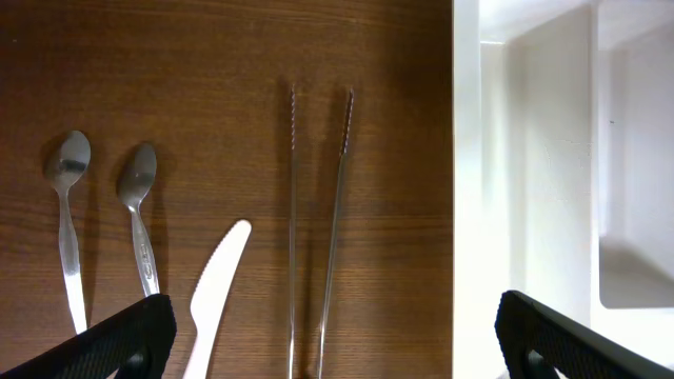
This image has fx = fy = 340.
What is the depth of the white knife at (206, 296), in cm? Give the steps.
Real span ≈ 2.3 cm
Endpoints: (193, 293), (225, 302)
Span in the image = √((225 - 193)² + (302 - 293)²) = 33 px
Distance = focal length × real span / span in the image = 340 × 2.3 / 33 = 23.7 cm
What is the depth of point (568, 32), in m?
0.223
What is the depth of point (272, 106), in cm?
24.4
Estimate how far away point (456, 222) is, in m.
0.201
